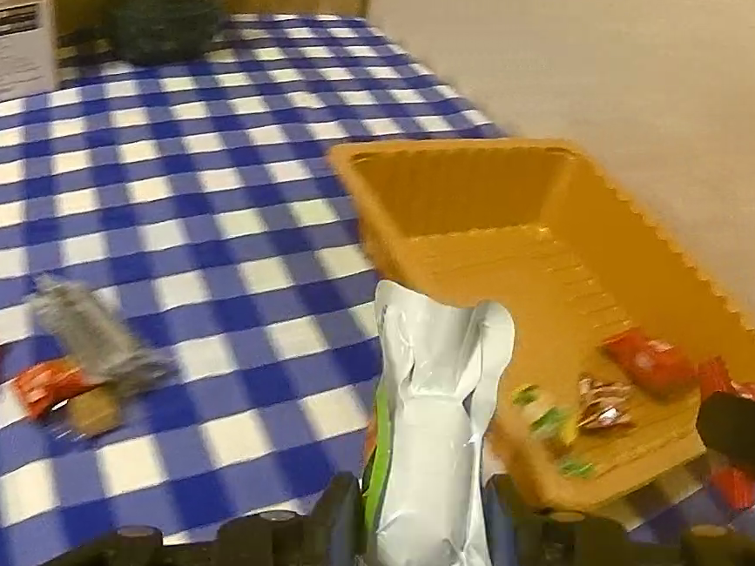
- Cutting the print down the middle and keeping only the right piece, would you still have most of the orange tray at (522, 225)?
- yes
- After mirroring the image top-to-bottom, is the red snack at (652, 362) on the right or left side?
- right
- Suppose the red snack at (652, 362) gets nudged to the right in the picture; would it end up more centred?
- no
